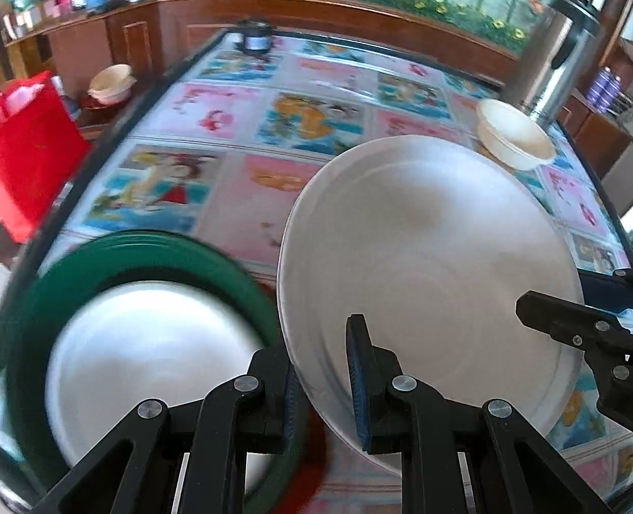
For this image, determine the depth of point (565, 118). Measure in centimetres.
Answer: Maybe 103.9 cm.
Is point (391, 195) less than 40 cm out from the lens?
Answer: yes
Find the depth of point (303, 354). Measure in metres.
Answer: That's 0.097 m.
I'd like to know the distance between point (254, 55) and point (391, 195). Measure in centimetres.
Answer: About 48.2 cm.
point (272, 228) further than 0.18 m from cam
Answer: yes
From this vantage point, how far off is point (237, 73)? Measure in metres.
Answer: It's 0.427 m away.
